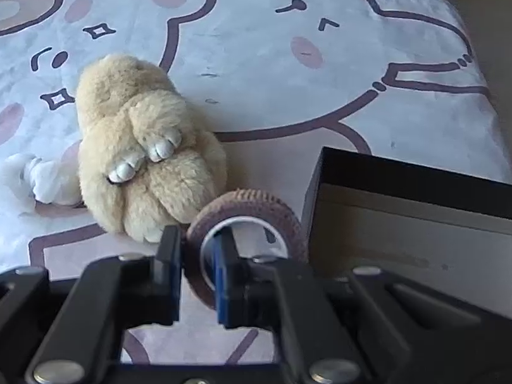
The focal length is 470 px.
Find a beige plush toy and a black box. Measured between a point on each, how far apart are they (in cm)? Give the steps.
Beige plush toy: at (150, 163), depth: about 33.3 cm
Black box: at (477, 240), depth: about 33.5 cm
Gap across the image: about 27.3 cm
Depth gap = 33.5 - 33.3 = 0.2 cm
Total distance = sqrt(gap across the image^2 + depth gap^2) = sqrt(27.3^2 + 0.2^2) = 27.3 cm
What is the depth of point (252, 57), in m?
0.47
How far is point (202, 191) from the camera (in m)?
0.32
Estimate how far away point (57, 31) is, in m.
0.50
